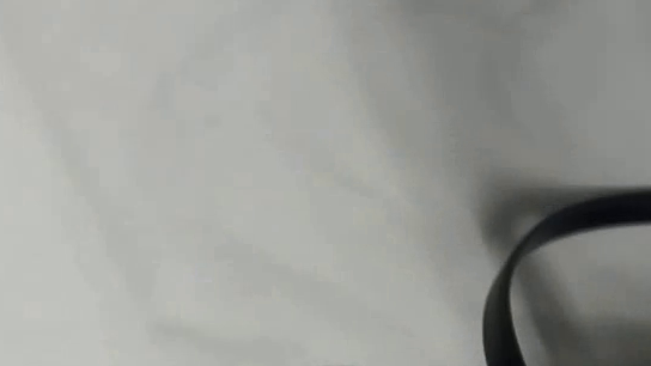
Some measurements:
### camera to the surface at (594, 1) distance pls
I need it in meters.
Relative to the camera, the surface at (594, 1) sits at a depth of 0.346 m.

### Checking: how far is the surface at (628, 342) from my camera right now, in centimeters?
The z-distance from the camera to the surface at (628, 342) is 37.5 cm.

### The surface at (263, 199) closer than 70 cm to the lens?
Yes.

